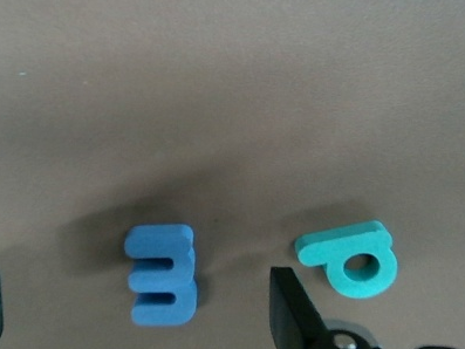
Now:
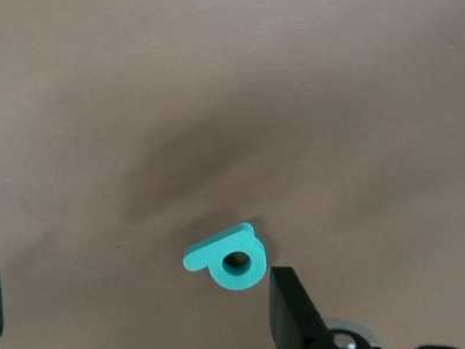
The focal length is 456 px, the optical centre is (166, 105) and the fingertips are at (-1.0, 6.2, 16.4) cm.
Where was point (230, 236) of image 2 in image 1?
[362, 234]
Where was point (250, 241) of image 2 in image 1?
[384, 245]
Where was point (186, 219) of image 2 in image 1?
[301, 204]
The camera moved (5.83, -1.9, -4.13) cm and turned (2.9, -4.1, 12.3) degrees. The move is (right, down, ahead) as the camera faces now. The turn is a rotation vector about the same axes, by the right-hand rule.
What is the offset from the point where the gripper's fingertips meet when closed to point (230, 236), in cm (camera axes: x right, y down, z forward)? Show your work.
In image 1: (362, 234)
Lens distortion: small
Corrected for the turn = (362, 234) rotated by (-2.9, 4.1, -12.3) degrees = (432, 213)
Parallax in x = 432 - 230 = 202 px
Pixels from centre = 432 - 166 = 266 px
Depth = (focal length * move right - pixels from centre * move ahead) / parallax = (456 * 5.83 - 266 * (-4.13)) / 202 = (2658.48 - (-1098.58)) / 202 = 3757.06 / 202 = 18.6 cm
Right of the camera = (x - centre x) * depth / focal length = (230 - 166) * 18.6 / 456 = 2.6 cm
Down from the camera = (y - centre y) * depth / focal length = (236 - 105) * 18.6 / 456 = 5.3 cm
Offset = (right, down, depth) - fingertips = (2.6, 5.3, 18.6) - (-1.0, 6.2, 16.4) = (3.6, -0.9, 2.2) cm
Between the fingers? no
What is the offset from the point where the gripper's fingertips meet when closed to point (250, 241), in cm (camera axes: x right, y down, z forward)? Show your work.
In image 1: (384, 245)
Lens distortion: small
Corrected for the turn = (384, 245) rotated by (-2.9, 4.1, -12.3) degrees = (458, 220)
Parallax in x = 458 - 250 = 208 px
Pixels from centre = 458 - 166 = 292 px
Depth = (focal length * move right - pixels from centre * move ahead) / parallax = (456 * 5.83 - 292 * (-4.13)) / 208 = (2658.48 - (-1205.96)) / 208 = 3864.44 / 208 = 18.6 cm
Right of the camera = (x - centre x) * depth / focal length = (250 - 166) * 18.6 / 456 = 3.4 cm
Down from the camera = (y - centre y) * depth / focal length = (241 - 105) * 18.6 / 456 = 5.5 cm
Offset = (right, down, depth) - fingertips = (3.4, 5.5, 18.6) - (-1.0, 6.2, 16.4) = (4.4, -0.7, 2.2) cm
Between the fingers? no
